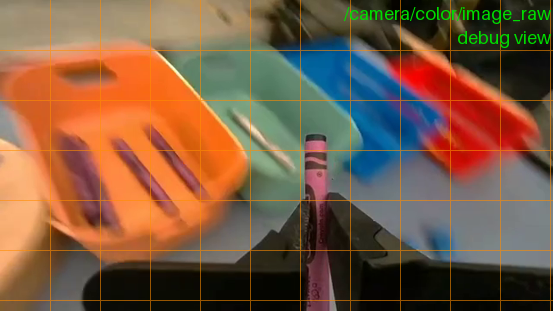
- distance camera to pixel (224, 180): 164 millimeters.
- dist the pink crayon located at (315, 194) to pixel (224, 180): 80 millimeters.
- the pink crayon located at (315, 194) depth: 99 millimeters.
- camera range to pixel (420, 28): 1860 millimeters.
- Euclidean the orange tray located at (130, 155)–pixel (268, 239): 187 millimeters.
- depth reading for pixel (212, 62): 264 millimeters.
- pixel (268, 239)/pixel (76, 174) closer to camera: Pixel (268, 239).
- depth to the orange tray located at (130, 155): 216 millimeters.
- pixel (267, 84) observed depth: 291 millimeters.
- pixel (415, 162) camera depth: 309 millimeters.
